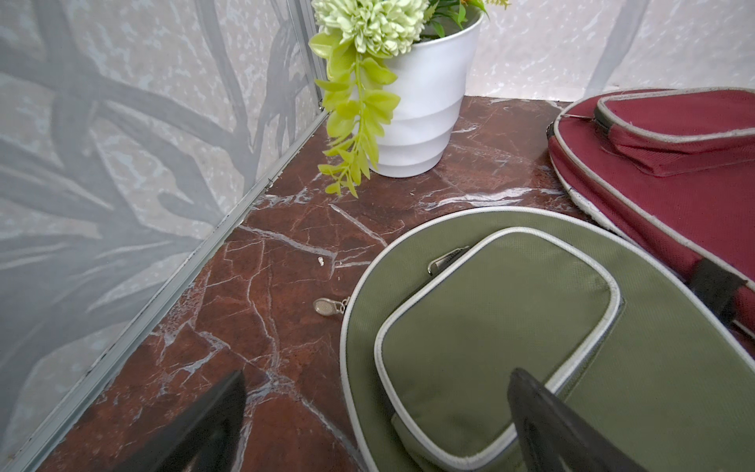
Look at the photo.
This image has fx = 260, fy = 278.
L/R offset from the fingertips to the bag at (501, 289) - 0.08 meters to the right
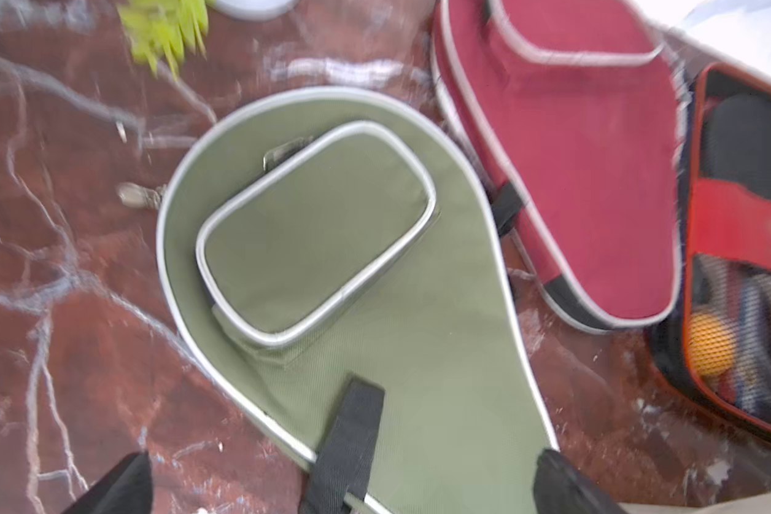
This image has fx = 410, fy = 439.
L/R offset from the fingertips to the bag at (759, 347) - 0.29 meters to the right
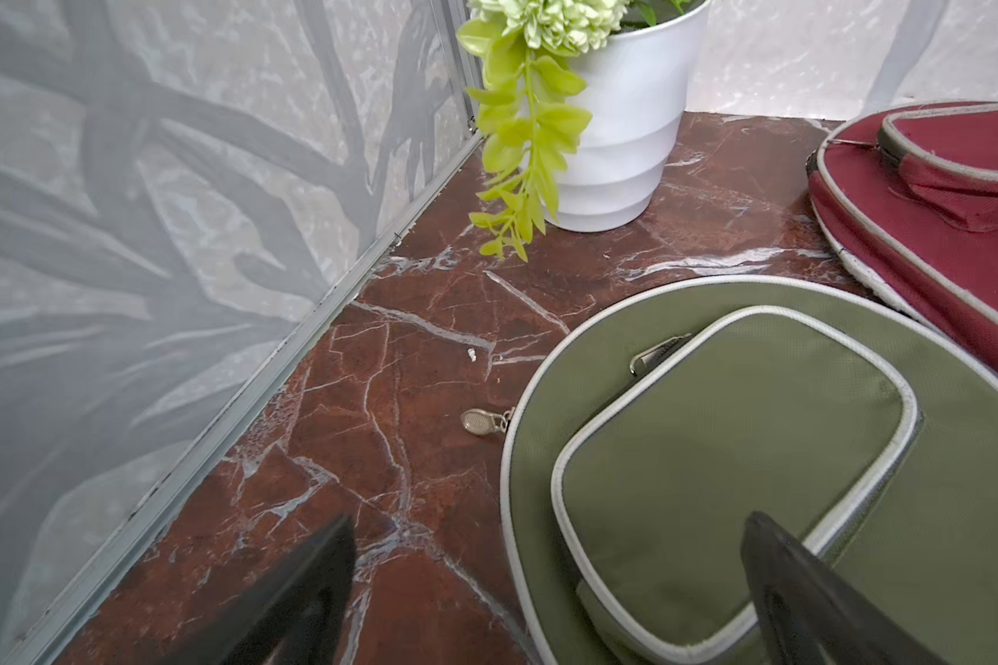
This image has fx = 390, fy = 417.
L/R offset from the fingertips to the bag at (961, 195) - 0.21 meters to the right
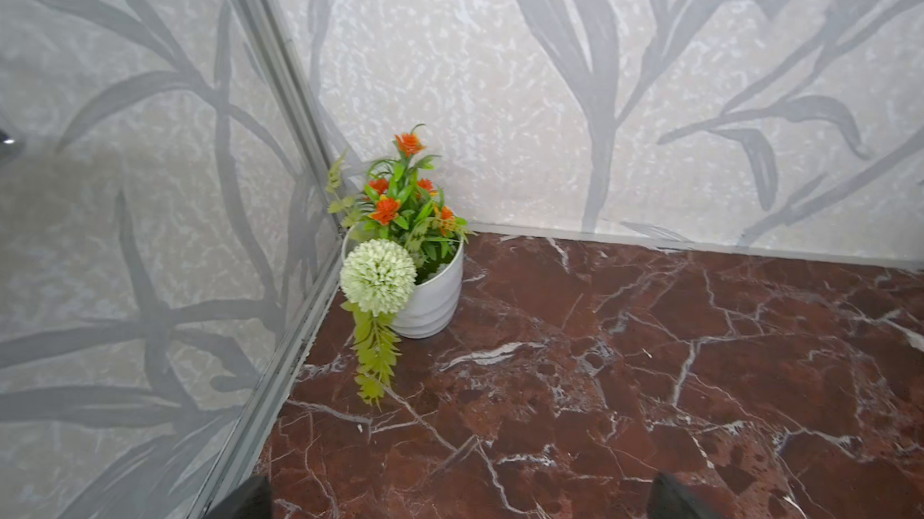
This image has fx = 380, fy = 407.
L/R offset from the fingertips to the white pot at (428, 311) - 0.03 meters to the left
